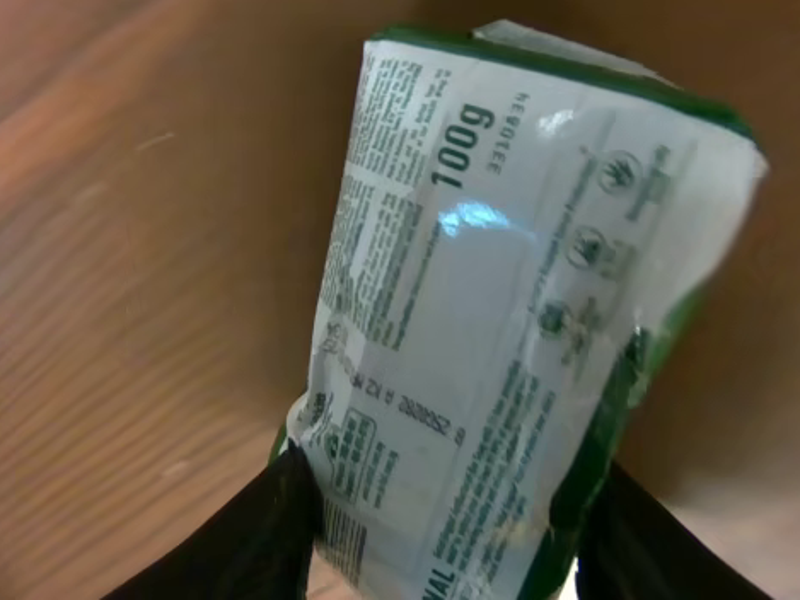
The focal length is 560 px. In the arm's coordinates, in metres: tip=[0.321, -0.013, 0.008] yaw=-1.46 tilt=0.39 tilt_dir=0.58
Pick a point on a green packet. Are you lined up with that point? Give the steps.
Green packet: pixel (548, 179)
Spot straight below the gripper: (445, 493)
Error right in the picture: about 0.017 m
Error up in the picture: about 0.050 m
Picture right, in the arm's axes = (cos(yaw), sin(yaw)) = (cos(-1.46), sin(-1.46)) = (0.111, -0.994)
Picture up, in the arm's axes = (-sin(yaw), cos(yaw)) = (0.994, 0.111)
Move = error right * picture right + error up * picture up = 0.017 * (0.111, -0.994) + 0.050 * (0.994, 0.111) = (0.052, -0.011) m
Goal = tip + move = (0.321, -0.013) + (0.052, -0.011) = (0.373, -0.024) m
Length of the move = sqrt(0.052^2 + (-0.011)^2) = 0.053 m
Lined up (within 0.02 m)? 0.053 >= 0.02, so no
